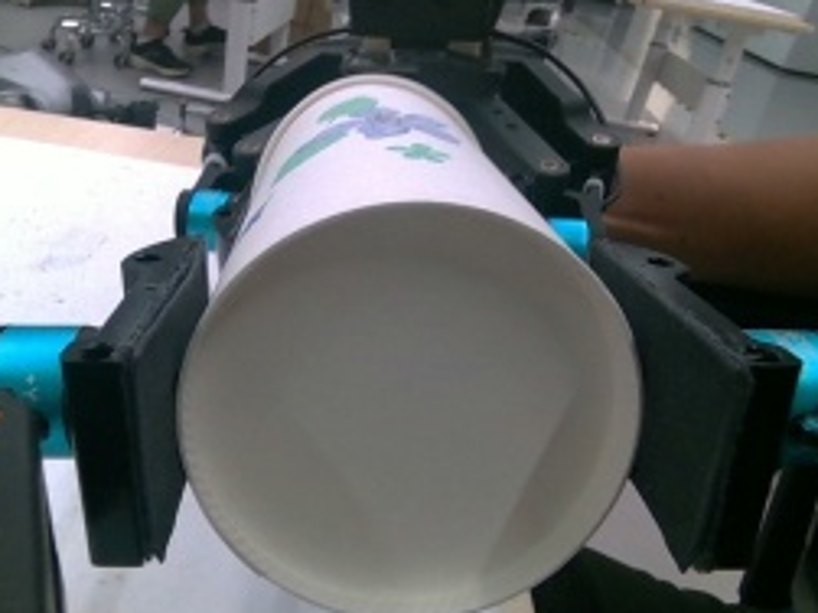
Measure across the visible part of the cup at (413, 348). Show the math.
Physical size: about 5.1 cm
Edge pixels: (210, 518), (553, 231)
Size in pixels = sqrt((553 - 210)^2 + (518 - 231)^2) = 447 px
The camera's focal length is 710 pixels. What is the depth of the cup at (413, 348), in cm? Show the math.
Depth = focal length * physical size / size in pixels = 710 * 5.1 / 447 = 8.1 cm
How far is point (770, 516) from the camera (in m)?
0.075
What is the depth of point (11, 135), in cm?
53.5
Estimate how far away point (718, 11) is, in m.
2.427
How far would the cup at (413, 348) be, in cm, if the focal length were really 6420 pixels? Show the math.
Depth = focal length * physical size / size in pixels = 6420 * 5.1 / 447 = 73.2 cm
